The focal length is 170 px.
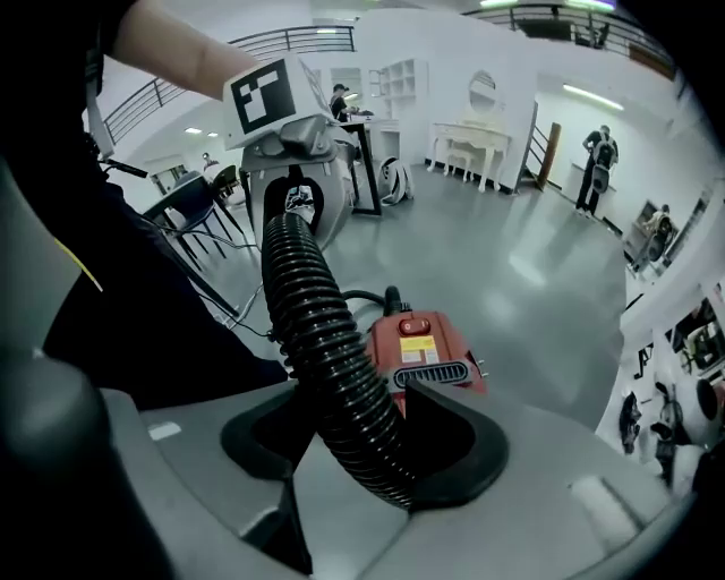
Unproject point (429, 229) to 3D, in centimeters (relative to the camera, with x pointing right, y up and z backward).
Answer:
(51.6, 50.3, -121.6)

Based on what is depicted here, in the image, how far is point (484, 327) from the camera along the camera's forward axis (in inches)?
27.28

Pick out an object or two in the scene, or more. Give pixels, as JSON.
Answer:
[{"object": "white table", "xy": [483, 136]}]

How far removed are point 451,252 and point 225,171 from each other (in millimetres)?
3782

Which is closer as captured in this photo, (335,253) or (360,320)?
(360,320)

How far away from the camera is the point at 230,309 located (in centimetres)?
87.7

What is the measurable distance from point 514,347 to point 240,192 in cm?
203.7

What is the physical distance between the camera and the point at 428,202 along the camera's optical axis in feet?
4.98

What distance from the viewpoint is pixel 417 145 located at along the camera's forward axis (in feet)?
7.65

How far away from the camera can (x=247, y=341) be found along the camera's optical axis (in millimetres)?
788

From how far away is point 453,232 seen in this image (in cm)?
116.8

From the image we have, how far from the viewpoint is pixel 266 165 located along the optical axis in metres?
0.13

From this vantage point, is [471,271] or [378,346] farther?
[471,271]

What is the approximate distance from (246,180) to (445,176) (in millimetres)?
2535

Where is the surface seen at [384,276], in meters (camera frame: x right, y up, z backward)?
(0.124, 0.102, -0.959)

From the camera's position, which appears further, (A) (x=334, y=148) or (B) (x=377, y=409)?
(A) (x=334, y=148)

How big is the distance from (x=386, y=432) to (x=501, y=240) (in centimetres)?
153.1

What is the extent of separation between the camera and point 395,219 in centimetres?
135.1
